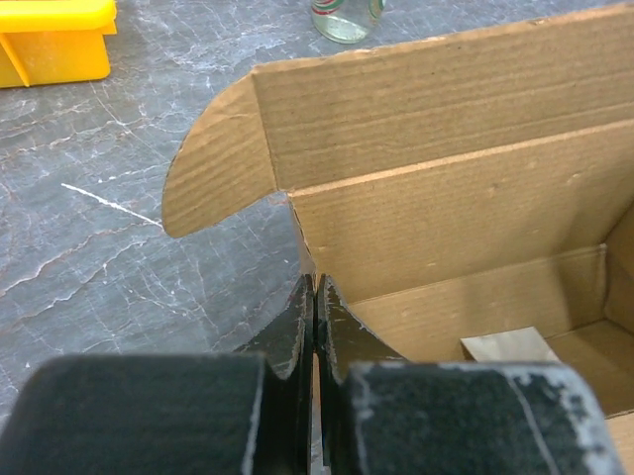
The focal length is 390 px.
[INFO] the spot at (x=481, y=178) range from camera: 148 millimetres.
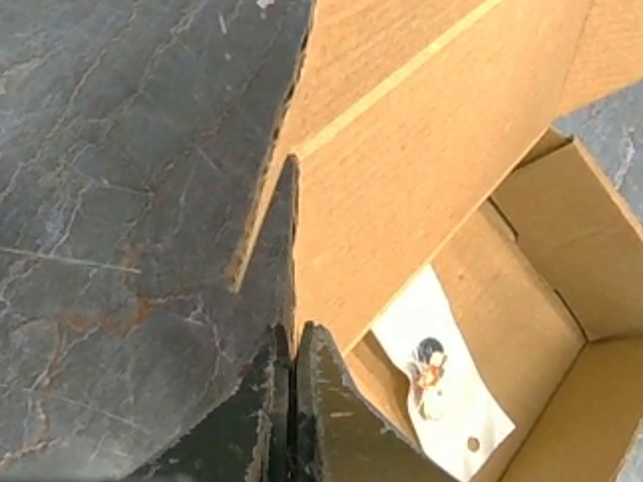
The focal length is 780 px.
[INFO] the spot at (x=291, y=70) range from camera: 307 millimetres.
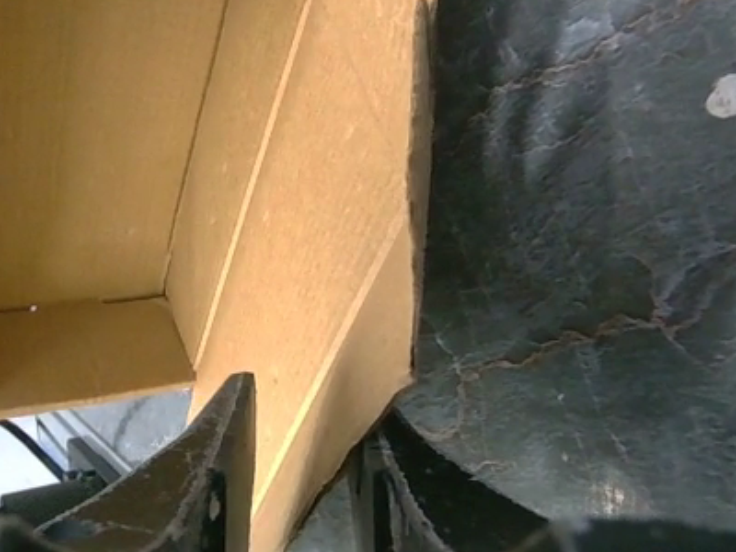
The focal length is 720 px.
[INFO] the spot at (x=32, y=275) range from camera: 271 millimetres.
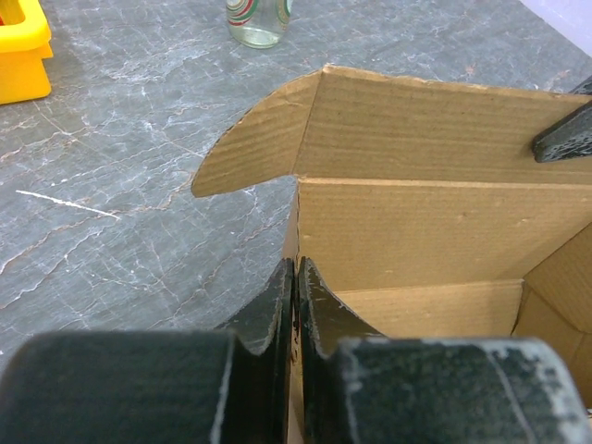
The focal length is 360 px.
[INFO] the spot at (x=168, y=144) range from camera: 286 millimetres.
